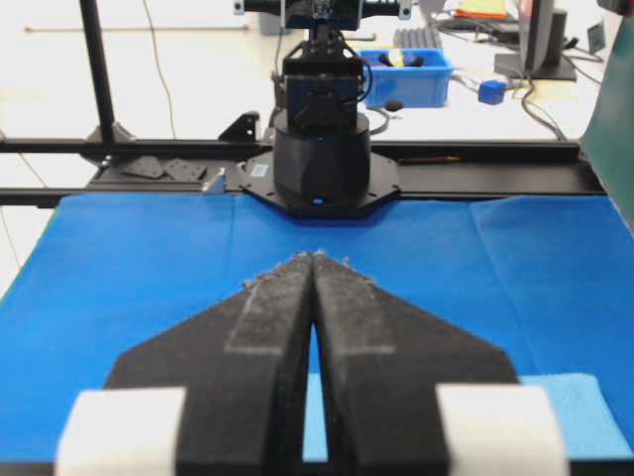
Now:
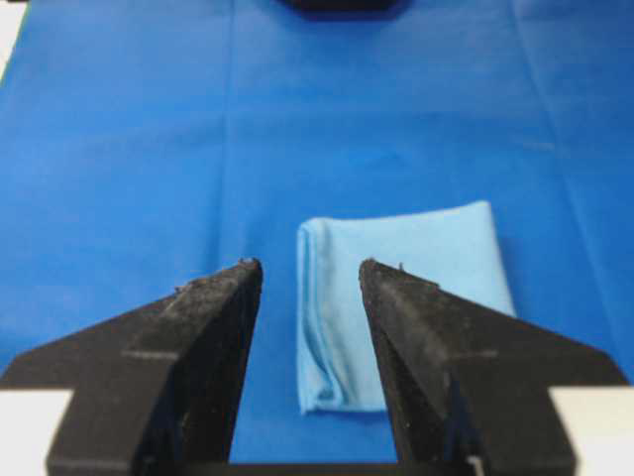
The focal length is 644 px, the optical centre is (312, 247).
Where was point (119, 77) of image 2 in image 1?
[129, 266]
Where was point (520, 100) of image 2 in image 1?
[486, 289]
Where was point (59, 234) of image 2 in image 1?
[59, 393]
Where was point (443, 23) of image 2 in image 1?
[415, 230]
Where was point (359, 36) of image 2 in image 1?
[342, 238]
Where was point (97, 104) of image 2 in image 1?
[107, 286]
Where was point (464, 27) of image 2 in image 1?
[433, 233]
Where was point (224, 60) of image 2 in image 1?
[223, 255]
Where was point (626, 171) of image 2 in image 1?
[586, 346]
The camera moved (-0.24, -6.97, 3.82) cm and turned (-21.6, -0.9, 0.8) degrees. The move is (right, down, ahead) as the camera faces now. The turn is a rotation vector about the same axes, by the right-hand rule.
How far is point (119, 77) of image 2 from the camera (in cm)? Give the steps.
Match in image 1: (129, 266)
Lens distortion: small
With the camera's turn undone = (129, 266) rotated by (21.6, 0.9, -0.8) degrees = (128, 17)
Parallax in y = 17 − 77 = -60 px
Pixels from centre = 17 − 247 = -230 px
Depth = (focal length × move down − pixels from centre × move ahead) ÷ parallax = (644 × (-6.97) − (-230) × 3.82) ÷ (-60) = (-4488.68 − (-878.6)) ÷ (-60) = -3610.08 ÷ (-60) = 60.2 cm
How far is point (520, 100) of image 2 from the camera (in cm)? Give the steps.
Match in image 1: (486, 289)
Lens distortion: small
With the camera's turn undone = (486, 289) rotated by (21.6, 0.9, -0.8) degrees = (505, 36)
Parallax in y = 36 − 100 = -64 px
Pixels from centre = 36 − 247 = -211 px
Depth = (focal length × move down − pixels from centre × move ahead) ÷ parallax = (644 × (-6.97) − (-211) × 3.82) ÷ (-64) = (-4488.68 − (-806.02)) ÷ (-64) = -3682.66 ÷ (-64) = 57.5 cm
